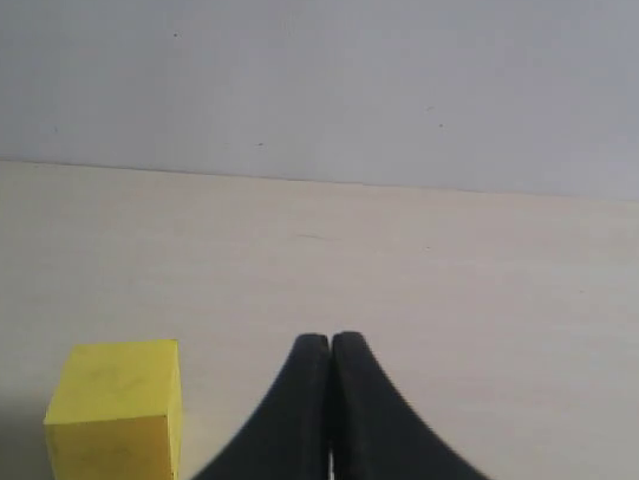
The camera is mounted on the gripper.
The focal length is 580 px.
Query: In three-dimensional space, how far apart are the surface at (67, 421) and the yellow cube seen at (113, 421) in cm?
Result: 2.0 cm
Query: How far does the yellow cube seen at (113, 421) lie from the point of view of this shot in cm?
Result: 28.2 cm
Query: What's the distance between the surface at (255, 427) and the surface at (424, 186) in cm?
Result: 60.2 cm
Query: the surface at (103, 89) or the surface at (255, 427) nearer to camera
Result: the surface at (255, 427)
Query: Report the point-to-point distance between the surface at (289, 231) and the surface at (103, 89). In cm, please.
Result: 27.3 cm
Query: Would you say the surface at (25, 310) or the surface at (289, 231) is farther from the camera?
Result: the surface at (289, 231)
